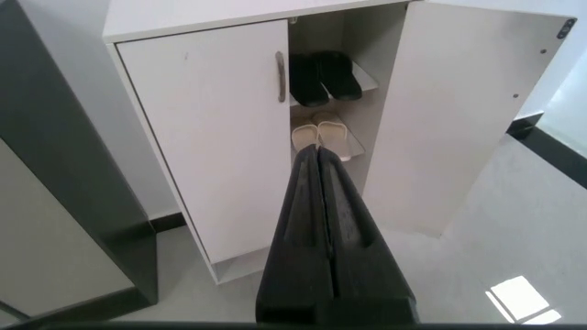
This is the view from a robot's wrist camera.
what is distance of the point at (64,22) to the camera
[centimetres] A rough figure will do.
That's 56 cm.
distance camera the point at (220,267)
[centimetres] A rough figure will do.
That's 90 cm.
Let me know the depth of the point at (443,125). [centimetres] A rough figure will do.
Depth: 59 cm.
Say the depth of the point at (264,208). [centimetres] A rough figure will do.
Approximately 70 cm.
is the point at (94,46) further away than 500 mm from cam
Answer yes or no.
yes
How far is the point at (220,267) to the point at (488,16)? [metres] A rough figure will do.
Roughly 0.86 m.
